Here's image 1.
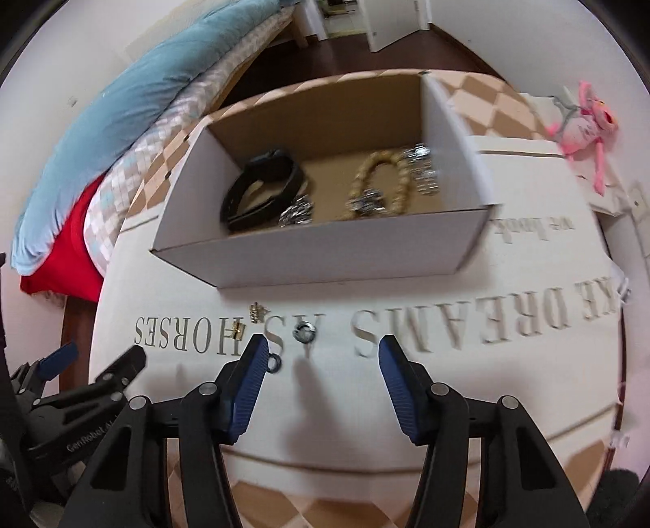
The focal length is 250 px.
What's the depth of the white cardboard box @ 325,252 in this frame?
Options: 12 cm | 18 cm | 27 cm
12 cm
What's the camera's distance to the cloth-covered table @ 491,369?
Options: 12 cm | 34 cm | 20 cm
12 cm
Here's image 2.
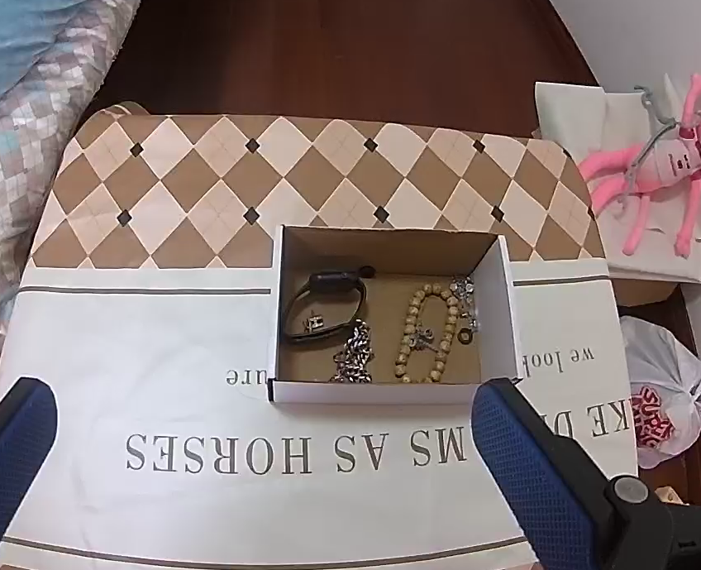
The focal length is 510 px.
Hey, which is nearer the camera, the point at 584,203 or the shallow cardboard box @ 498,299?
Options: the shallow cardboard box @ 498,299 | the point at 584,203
the shallow cardboard box @ 498,299
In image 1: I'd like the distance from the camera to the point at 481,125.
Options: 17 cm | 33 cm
17 cm
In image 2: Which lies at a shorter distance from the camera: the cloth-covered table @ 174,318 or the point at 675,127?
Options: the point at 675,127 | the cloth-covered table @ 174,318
the cloth-covered table @ 174,318
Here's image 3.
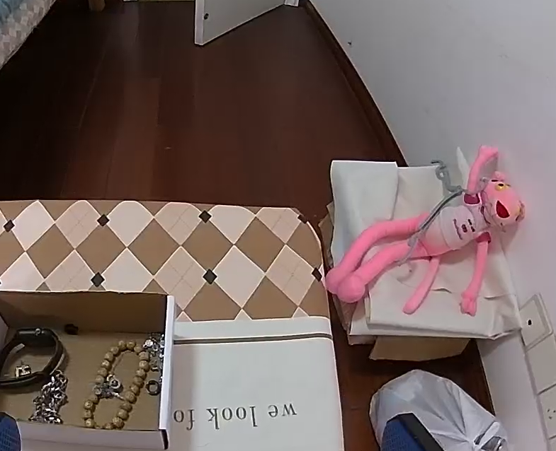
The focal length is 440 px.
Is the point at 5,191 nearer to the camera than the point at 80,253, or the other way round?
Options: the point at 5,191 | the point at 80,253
the point at 80,253
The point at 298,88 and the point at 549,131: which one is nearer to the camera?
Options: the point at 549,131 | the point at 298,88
the point at 549,131
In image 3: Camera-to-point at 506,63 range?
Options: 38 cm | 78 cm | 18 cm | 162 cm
78 cm
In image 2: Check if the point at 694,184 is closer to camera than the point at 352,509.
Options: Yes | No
No
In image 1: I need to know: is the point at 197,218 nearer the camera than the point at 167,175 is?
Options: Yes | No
Yes
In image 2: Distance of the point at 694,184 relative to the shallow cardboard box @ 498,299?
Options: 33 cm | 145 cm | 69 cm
69 cm
